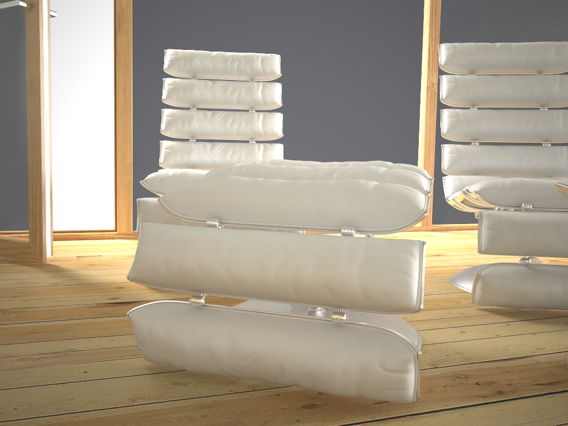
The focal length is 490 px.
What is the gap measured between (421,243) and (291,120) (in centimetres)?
215

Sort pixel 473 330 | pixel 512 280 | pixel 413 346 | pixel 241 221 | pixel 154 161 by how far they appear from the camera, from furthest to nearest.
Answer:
pixel 154 161
pixel 512 280
pixel 473 330
pixel 241 221
pixel 413 346

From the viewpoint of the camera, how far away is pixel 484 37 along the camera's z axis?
10.7 ft

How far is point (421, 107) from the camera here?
3.17 metres

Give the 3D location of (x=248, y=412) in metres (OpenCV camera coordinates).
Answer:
(-0.06, 0.37, 0.84)

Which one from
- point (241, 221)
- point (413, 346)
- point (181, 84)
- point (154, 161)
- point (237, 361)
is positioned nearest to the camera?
point (413, 346)

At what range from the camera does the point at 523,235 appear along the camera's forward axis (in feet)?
4.47

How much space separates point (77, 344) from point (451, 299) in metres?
1.11

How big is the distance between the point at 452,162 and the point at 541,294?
2.37 feet

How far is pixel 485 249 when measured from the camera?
1.40 metres

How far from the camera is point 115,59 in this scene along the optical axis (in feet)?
8.60

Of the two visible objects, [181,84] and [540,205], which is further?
[181,84]

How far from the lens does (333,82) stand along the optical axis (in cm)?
298

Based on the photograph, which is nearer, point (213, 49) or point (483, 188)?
point (483, 188)

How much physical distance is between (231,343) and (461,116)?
4.98 feet

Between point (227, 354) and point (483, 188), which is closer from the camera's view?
point (227, 354)

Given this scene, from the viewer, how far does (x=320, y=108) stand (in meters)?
2.97

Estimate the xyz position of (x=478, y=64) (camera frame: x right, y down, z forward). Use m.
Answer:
(0.83, -0.57, 2.11)

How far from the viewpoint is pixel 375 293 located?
809 mm

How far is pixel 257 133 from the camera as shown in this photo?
2311mm

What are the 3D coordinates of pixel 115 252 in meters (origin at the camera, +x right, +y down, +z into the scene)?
(-0.78, 0.25, 2.27)

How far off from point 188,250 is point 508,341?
83cm

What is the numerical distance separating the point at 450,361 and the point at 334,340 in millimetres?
378
